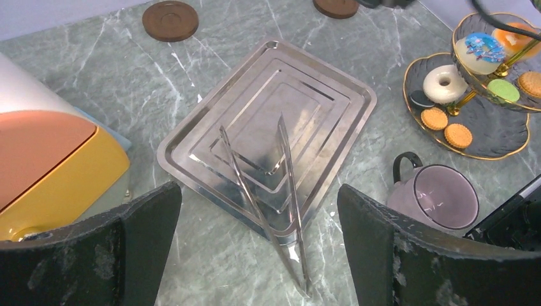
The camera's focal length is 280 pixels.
Q: If the image were mistakenly rotated 180 degrees, which side of centre would the pinkish-grey mug land on, left or right?
A: left
Q: Once the photo is flipped top to bottom, which side of the frame holds the pinkish-grey mug, right or left?
A: right
